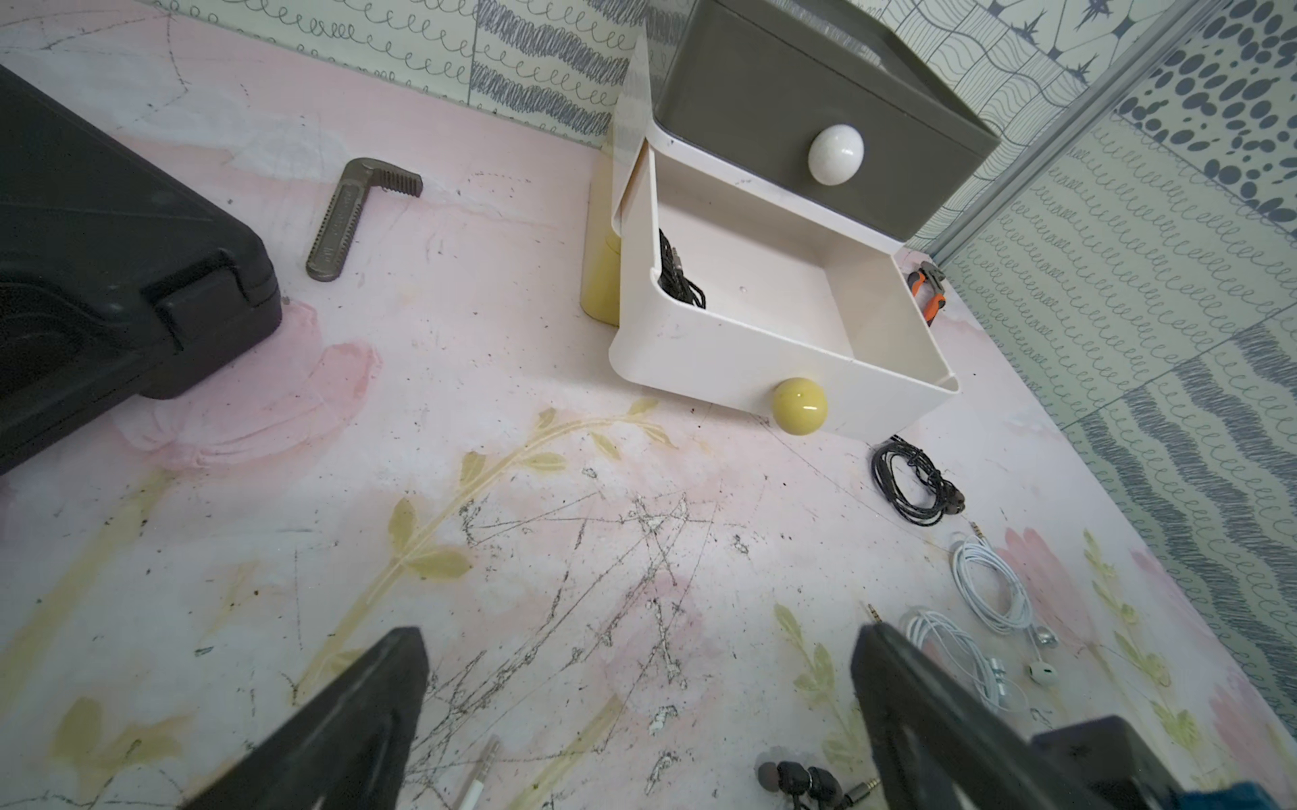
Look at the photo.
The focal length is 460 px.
Compared with the round yellow-green ball knob at (x=799, y=406), is the white drawer at (x=812, y=310) farther from the camera or closer to it?
=> farther
What 3D move in camera directions (left/right, up/down, forward/back) takes the round yellow-green ball knob at (x=799, y=406) to the position of the white knob at (x=835, y=156)? Measure in inches. Round it. Positive means right and down and forward.
=> (+1, -5, +1)
if the fingers only open to 3 in, is the round yellow-green ball knob at (x=799, y=406) too wide for them?
=> no
Robot gripper fingers open to 3 in: is the white knob at (x=835, y=156) too wide to fit between them?
=> no
To reach the white knob at (x=835, y=156), which vertical direction in the picture must the white drawer at (x=812, y=310) travel?
=> up
